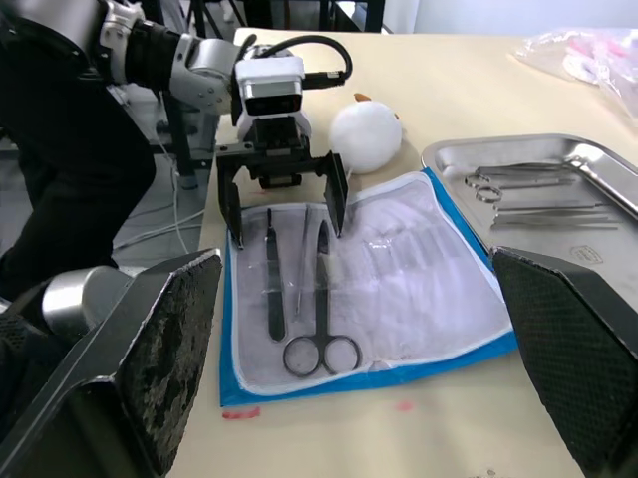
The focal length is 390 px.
From the camera's viewpoint, the closer of the tray @ (558, 160) and the spot at (291, 394) is the spot at (291, 394).
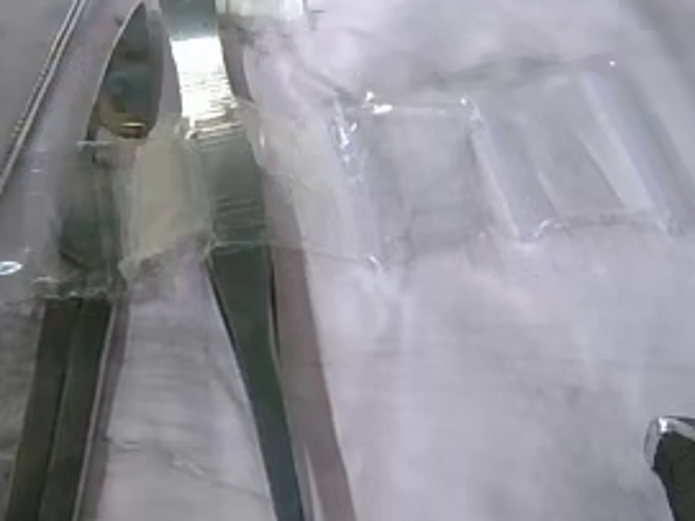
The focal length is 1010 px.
From the camera's viewpoint, the closer of the spot at (321, 327) and the spot at (8, 57) is the spot at (321, 327).
